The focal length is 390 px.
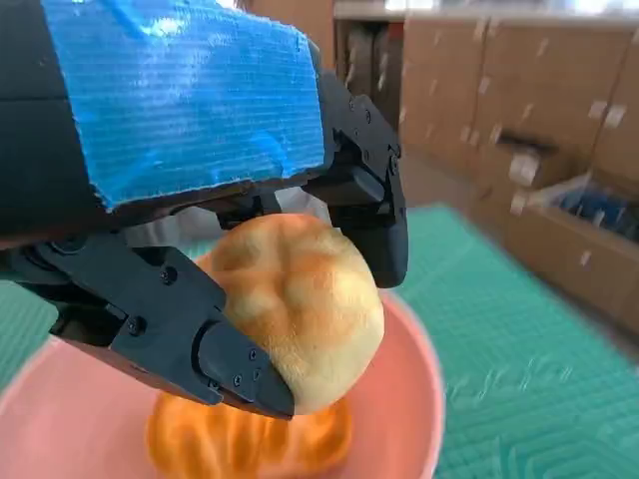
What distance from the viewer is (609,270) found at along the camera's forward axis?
111.3 centimetres

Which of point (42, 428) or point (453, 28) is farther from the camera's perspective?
point (453, 28)

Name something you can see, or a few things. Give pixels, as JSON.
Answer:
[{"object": "bread roll", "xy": [300, 304]}]

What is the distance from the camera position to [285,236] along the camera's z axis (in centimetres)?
12.2

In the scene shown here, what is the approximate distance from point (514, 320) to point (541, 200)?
1158 mm

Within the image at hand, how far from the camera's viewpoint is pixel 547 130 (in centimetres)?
143.0

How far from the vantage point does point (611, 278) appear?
1.113m

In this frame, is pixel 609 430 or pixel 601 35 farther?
pixel 601 35

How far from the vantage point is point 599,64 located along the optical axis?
122.8cm

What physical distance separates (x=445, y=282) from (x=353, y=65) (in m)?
2.435

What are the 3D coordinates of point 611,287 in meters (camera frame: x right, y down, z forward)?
(0.846, 0.133, 1.118)

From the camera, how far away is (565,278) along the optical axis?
124.1 centimetres

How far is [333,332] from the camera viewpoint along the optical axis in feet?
0.386

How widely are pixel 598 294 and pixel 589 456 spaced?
1156 millimetres

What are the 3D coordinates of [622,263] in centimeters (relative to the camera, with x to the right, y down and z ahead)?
(84.7, 6.1, 107.9)

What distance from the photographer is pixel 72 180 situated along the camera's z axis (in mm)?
53

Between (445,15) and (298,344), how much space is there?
2.017 m

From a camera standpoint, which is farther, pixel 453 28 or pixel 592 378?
pixel 453 28
